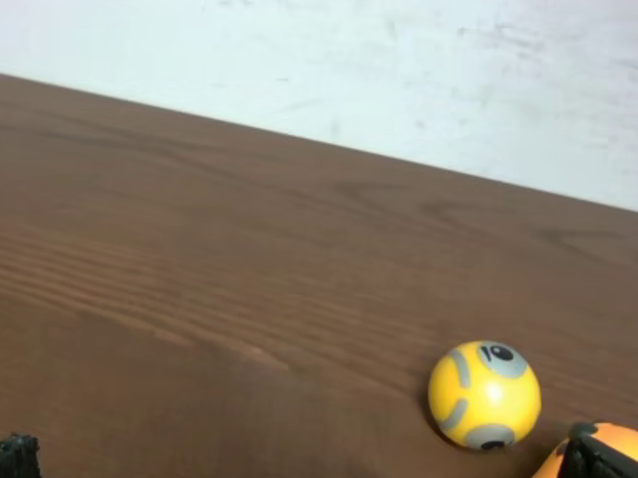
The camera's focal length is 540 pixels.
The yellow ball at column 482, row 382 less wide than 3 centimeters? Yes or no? no
